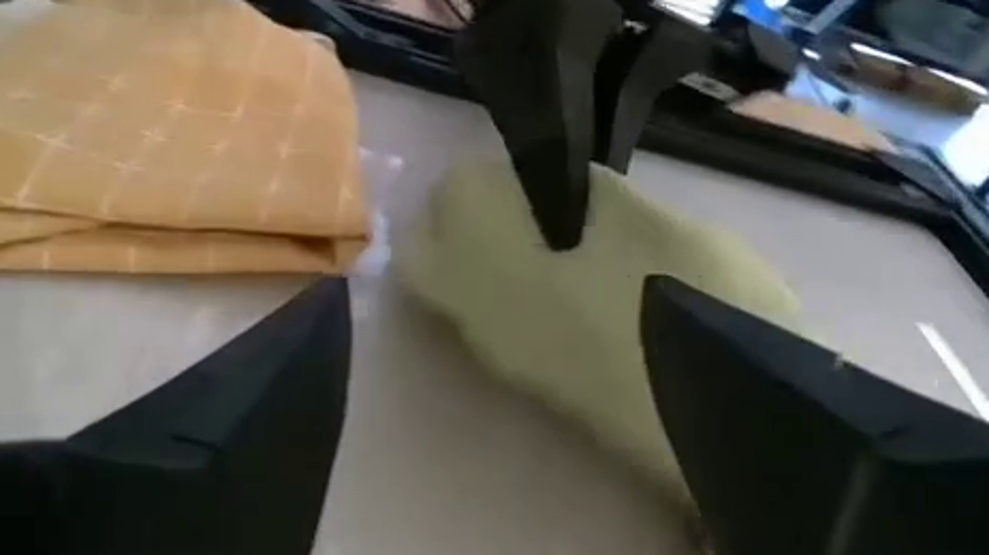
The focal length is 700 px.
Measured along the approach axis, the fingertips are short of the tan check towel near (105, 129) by 20.8 cm.
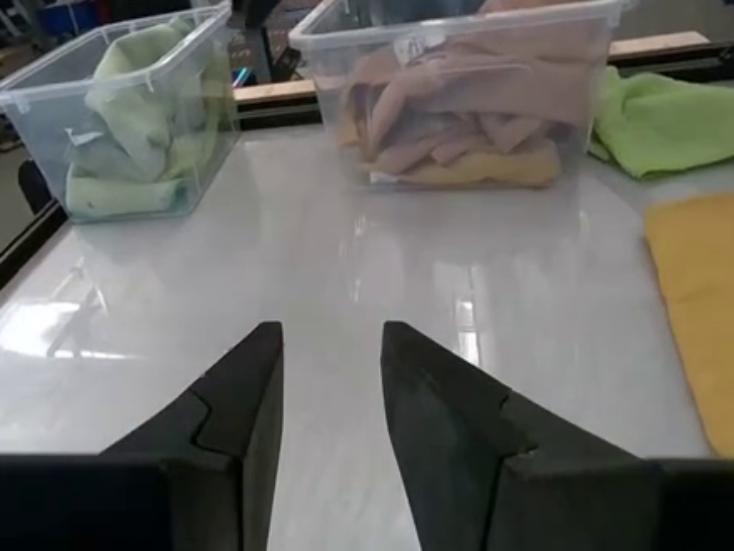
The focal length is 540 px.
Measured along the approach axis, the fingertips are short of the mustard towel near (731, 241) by 21.3 cm.
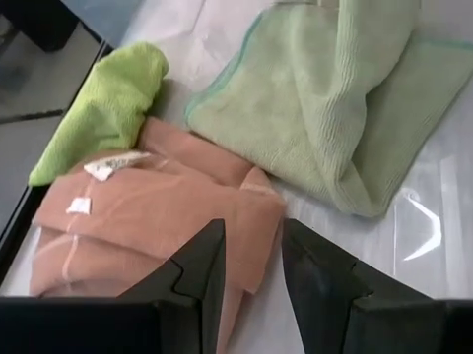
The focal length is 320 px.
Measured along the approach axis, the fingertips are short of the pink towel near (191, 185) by 11.3 cm.
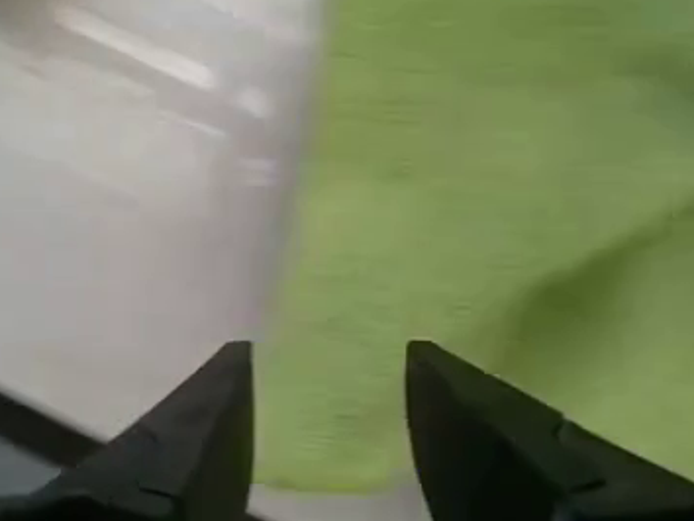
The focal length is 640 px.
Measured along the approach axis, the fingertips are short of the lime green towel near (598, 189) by 6.2 cm.
